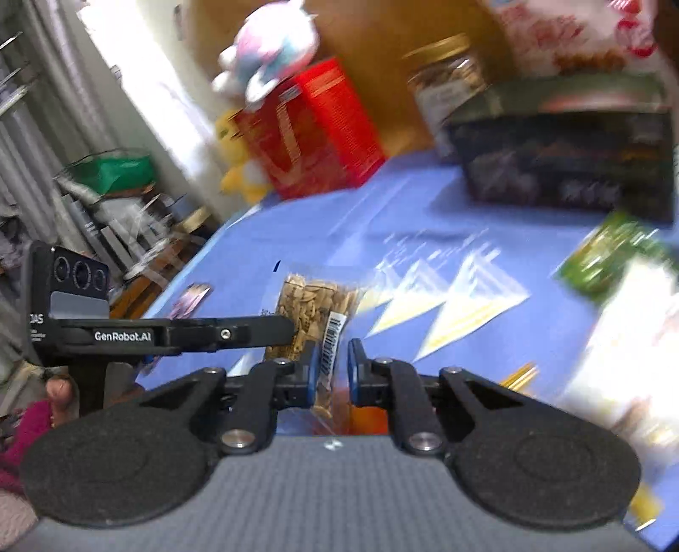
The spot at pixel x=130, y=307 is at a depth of 27 inches.
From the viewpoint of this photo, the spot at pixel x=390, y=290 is 9 inches away.
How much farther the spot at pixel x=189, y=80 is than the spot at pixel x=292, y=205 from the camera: 5 inches.
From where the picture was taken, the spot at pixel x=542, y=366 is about 5 inches away.
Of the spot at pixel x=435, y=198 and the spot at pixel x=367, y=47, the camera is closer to the spot at pixel x=435, y=198.
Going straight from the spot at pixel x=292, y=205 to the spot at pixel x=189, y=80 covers 20 inches.
